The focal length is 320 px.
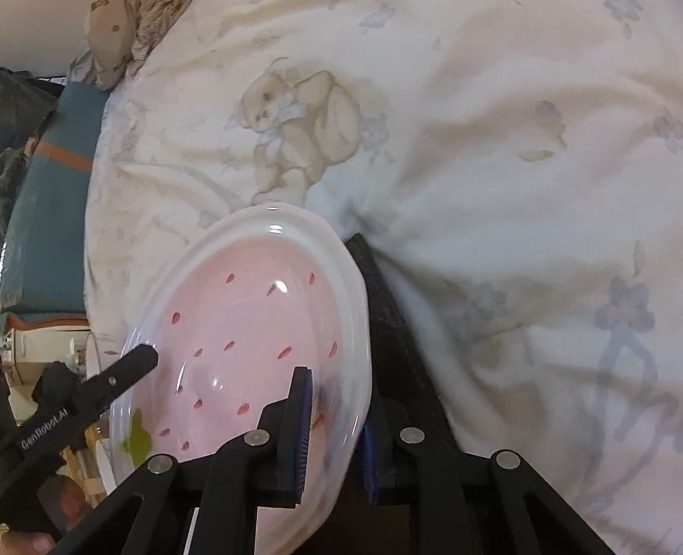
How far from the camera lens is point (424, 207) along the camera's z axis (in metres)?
0.119

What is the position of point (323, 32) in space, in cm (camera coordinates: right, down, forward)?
(-1.0, -15.4, 15.6)

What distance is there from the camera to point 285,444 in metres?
0.076

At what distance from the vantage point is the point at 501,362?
10.1cm

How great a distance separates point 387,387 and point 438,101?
123 mm

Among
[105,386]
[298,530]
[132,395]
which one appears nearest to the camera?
[298,530]

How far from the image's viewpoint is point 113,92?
2.399 feet

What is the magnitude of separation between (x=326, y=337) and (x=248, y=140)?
0.537 feet

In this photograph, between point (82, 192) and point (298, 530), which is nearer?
point (298, 530)

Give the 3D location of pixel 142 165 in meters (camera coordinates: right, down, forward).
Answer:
(-0.251, -0.148, 0.333)

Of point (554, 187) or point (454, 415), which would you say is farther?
point (454, 415)

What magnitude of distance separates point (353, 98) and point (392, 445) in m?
0.147

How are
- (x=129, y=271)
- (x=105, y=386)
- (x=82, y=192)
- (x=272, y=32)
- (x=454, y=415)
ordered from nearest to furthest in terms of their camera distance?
(x=454, y=415) → (x=105, y=386) → (x=272, y=32) → (x=129, y=271) → (x=82, y=192)

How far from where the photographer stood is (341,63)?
14.1 centimetres

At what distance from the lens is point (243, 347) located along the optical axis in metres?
0.162

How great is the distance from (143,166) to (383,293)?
1.183 feet

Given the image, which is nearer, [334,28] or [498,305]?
[498,305]

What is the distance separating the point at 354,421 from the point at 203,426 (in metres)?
0.121

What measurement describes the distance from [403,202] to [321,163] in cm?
6.4

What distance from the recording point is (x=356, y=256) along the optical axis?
0.497 feet

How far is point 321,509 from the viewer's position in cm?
8.5

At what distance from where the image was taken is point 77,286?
46.5 centimetres

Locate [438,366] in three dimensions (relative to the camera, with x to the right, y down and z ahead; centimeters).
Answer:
(4.0, 3.6, 12.2)
